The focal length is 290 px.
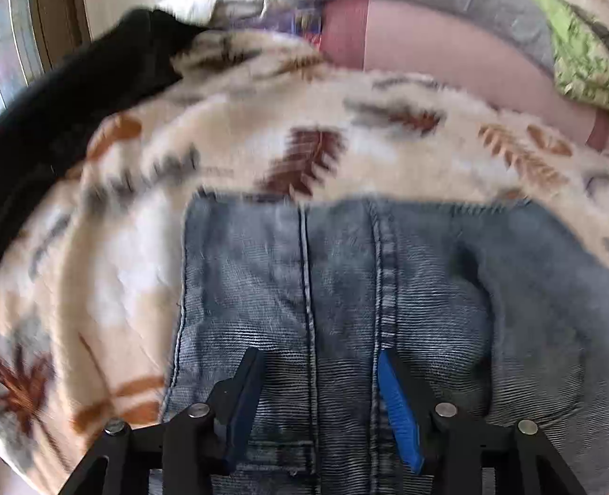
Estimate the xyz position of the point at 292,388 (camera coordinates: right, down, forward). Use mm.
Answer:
(-5, 56, 106)

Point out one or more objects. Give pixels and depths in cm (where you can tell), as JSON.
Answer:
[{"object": "pink sofa", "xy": [452, 47]}, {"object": "green patterned cloth", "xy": [598, 61]}, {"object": "black garment", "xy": [37, 137]}, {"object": "cream leaf-print blanket", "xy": [245, 146], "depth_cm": 25.3}]

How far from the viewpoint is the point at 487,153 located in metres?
0.292

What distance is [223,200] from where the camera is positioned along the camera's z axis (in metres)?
0.162

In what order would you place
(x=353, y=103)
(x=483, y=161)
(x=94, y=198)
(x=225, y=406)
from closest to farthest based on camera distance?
(x=225, y=406)
(x=94, y=198)
(x=483, y=161)
(x=353, y=103)

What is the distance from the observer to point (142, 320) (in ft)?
0.467

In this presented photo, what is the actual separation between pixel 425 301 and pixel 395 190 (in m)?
0.134

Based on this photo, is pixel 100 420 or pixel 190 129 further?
pixel 190 129

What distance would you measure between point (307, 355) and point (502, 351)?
90mm

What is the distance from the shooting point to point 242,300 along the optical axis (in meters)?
0.128

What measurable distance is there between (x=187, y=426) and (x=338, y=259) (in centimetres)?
9.6

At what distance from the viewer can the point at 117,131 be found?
0.258 meters

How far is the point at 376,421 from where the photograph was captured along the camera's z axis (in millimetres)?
96

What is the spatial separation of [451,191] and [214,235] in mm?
205

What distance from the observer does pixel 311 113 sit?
0.313 metres

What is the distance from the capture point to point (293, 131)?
0.920ft

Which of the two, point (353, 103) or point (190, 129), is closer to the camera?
point (190, 129)

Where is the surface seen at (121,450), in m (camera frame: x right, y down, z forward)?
(-0.049, 0.050, 0.049)
